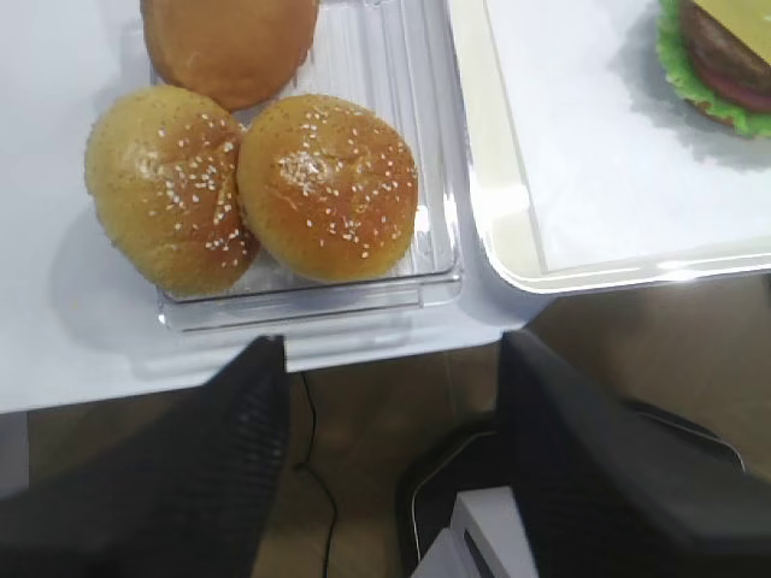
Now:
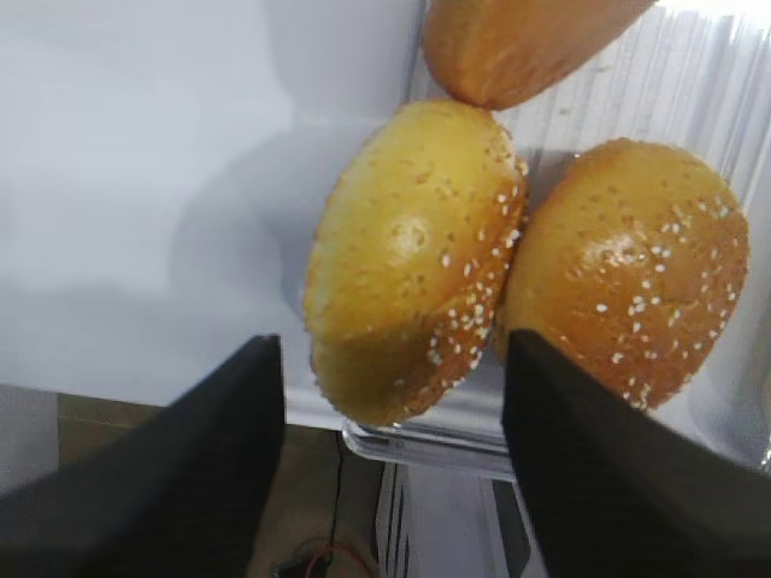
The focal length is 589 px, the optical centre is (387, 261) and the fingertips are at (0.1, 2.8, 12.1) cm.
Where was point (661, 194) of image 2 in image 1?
[306, 104]
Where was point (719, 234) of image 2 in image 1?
[356, 123]
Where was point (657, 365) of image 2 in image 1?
[344, 201]
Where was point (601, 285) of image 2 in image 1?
[277, 149]
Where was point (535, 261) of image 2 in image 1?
[243, 154]
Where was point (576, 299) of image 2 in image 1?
[266, 162]
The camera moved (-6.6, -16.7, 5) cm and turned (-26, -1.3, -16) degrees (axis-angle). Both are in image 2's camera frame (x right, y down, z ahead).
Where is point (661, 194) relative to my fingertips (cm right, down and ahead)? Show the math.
In image 1: (306, 104)
Lens distortion: small
With the camera's turn undone = (306, 104) rotated by (26, 1.3, 16) degrees = (403, -267)
Shift in y = -267 - 194 = -461 px
Pixels from centre = -267 - 261 = -528 px
Depth = (focal length * move down - pixels from centre * move ahead) / shift = (589 * (-16.7) - (-528) * 5) / (-461) = (-9836.3 - (-2640)) / (-461) = -7196.3 / (-461) = 15.6 cm
Right of the camera = (x - centre x) * depth / focal length = (661 - 387) * 15.6 / 589 = 7.3 cm
Down from the camera = (y - centre y) * depth / focal length = (194 - 261) * 15.6 / 589 = -1.8 cm
Offset = (right, down, depth) - fingertips = (7.3, -1.8, 15.6) - (0.1, 2.8, 12.1) = (7.2, -4.6, 3.5) cm
Would the fingertips close on that exact spot? no
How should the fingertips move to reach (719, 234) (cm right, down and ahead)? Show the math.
In image 1: (356, 123)
Lens distortion: small
With the camera's turn undone = (356, 123) rotated by (26, 1.3, 16) degrees = (457, -217)
Shift in y = -217 - 234 = -451 px
Pixels from centre = -217 - 261 = -478 px
Depth = (focal length * move down - pixels from centre * move ahead) / shift = (589 * (-16.7) - (-478) * 5) / (-451) = (-9836.3 - (-2390)) / (-451) = -7446.3 / (-451) = 16.5 cm
Right of the camera = (x - centre x) * depth / focal length = (719 - 387) * 16.5 / 589 = 9.3 cm
Down from the camera = (y - centre y) * depth / focal length = (234 - 261) * 16.5 / 589 = -0.8 cm
Offset = (right, down, depth) - fingertips = (9.3, -0.8, 16.5) - (0.1, 2.8, 12.1) = (9.2, -3.6, 4.4) cm
Would the fingertips close on that exact spot? no
